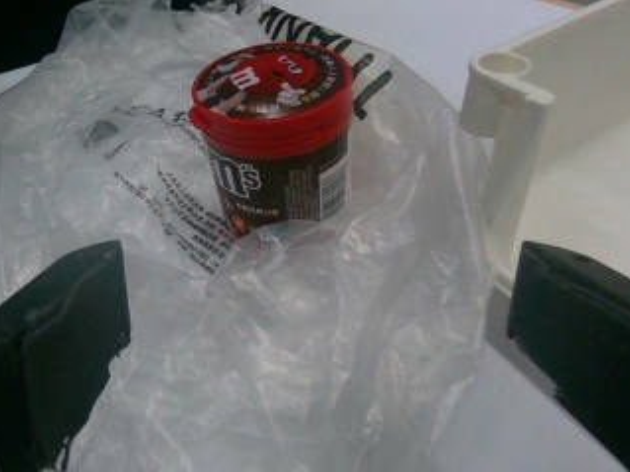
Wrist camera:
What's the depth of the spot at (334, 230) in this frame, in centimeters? 18.1 centimeters
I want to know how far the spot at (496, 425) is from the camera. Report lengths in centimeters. 15.0 centimeters
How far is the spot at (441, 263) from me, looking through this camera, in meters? 0.151 meters
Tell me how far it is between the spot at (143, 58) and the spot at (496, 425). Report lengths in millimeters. 295 millimeters
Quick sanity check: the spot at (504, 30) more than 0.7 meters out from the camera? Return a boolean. False
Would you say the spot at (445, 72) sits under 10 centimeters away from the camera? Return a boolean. False
